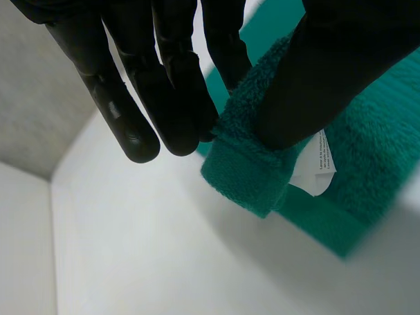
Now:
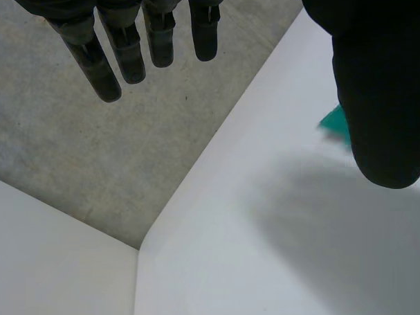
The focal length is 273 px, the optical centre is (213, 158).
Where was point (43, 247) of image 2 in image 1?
out of view
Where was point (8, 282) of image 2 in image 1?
out of view
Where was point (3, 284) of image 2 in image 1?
out of view
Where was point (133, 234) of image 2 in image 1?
[42, 166]
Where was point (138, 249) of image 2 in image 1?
[49, 181]
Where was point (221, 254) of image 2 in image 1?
[134, 164]
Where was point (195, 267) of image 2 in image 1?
[112, 180]
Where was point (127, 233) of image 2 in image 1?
[36, 166]
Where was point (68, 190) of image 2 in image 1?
out of view
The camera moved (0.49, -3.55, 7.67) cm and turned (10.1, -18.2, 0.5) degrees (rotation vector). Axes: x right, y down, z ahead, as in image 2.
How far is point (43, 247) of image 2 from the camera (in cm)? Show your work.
Same point in image 1: out of view, so can't triangulate
Depth by eye ≈ 45.6 cm
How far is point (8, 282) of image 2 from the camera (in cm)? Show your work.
Same point in image 1: out of view, so can't triangulate
Depth by eye ≈ 36.1 cm
